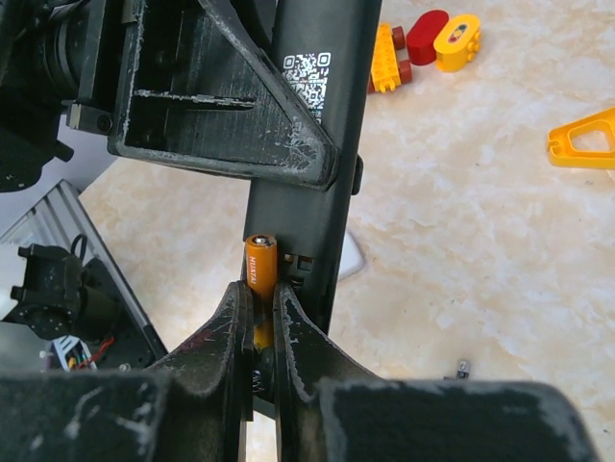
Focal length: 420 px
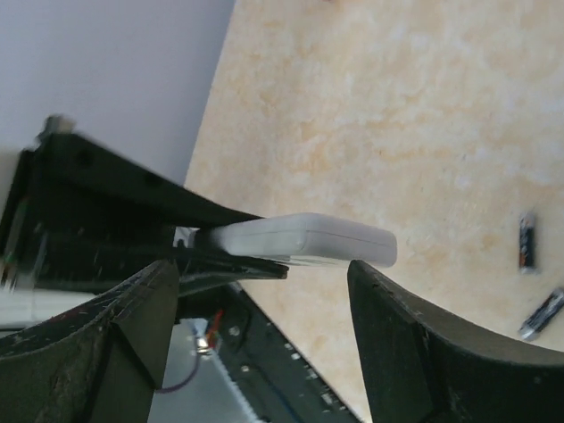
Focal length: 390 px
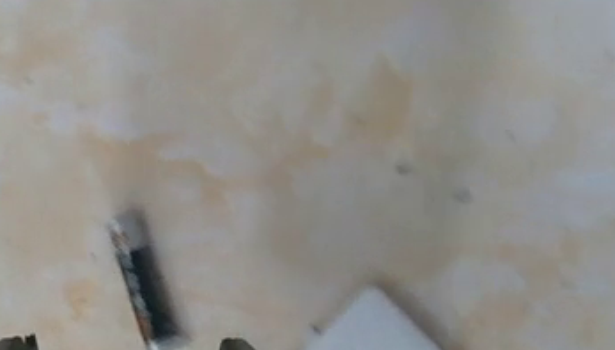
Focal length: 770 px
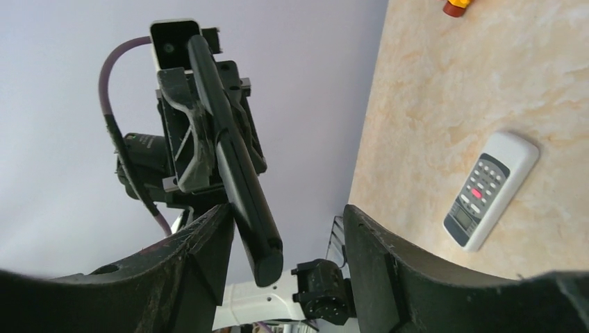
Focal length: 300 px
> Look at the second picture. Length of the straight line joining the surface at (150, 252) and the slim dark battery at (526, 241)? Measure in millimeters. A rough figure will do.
254 millimeters
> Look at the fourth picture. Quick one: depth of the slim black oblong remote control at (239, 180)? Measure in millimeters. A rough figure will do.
130 millimeters
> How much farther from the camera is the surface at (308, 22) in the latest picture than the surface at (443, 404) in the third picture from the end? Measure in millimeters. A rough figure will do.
637 millimeters
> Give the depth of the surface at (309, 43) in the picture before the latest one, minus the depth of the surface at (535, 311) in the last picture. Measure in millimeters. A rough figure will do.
174 millimeters
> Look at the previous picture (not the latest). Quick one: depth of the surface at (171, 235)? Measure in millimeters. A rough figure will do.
228 millimeters
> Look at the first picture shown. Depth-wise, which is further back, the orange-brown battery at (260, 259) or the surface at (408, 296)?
the surface at (408, 296)
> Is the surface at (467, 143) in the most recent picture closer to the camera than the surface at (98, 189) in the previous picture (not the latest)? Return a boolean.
false
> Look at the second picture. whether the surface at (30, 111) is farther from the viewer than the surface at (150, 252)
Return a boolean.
true
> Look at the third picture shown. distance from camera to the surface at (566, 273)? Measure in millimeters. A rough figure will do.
196 millimeters
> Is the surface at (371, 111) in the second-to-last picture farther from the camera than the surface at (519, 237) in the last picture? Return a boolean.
false
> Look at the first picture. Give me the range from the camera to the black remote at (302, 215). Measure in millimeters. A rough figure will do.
139 millimeters
